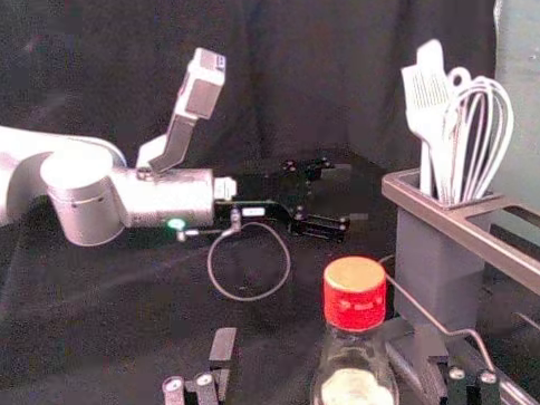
Question: what depth is the spot at <222, 201> at
A. 420mm B. 287mm
Answer: A

Question: what depth is the spot at <445, 158> at
A. 301mm B. 170mm C. 534mm D. 946mm
Answer: A

Question: what depth is the spot at <431, 138> at
A. 197mm B. 300mm
Answer: B

Question: what depth is the spot at <395, 2> at
A. 812mm B. 1704mm C. 387mm
Answer: A

Question: what depth is the spot at <288, 222> at
A. 239mm B. 731mm C. 418mm
Answer: C

Question: what depth is the spot at <279, 375> at
A. 634mm B. 214mm C. 369mm
Answer: C

Question: What's the length of the vector from the spot at <222, 201> to the spot at <431, 138>?
A. 133mm B. 202mm
Answer: B

Question: Estimate how far from the lens the spot at <196, 329> is.
A. 218mm B. 112mm C. 829mm D. 425mm
Answer: D

